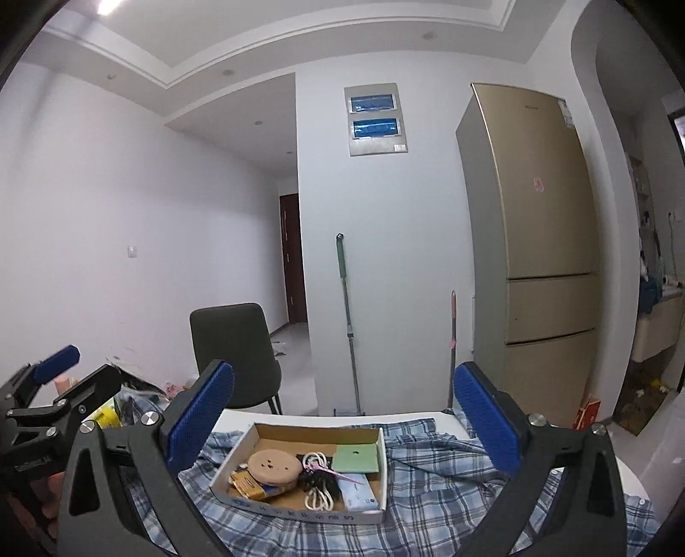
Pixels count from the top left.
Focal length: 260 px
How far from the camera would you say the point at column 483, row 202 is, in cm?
Approx. 101 cm.
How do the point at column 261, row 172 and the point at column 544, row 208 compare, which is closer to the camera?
The point at column 544, row 208.
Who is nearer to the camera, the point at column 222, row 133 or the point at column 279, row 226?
The point at column 222, row 133.
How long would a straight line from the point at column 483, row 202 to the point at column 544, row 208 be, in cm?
Approx. 30 cm.
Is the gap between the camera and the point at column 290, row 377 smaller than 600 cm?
Yes.
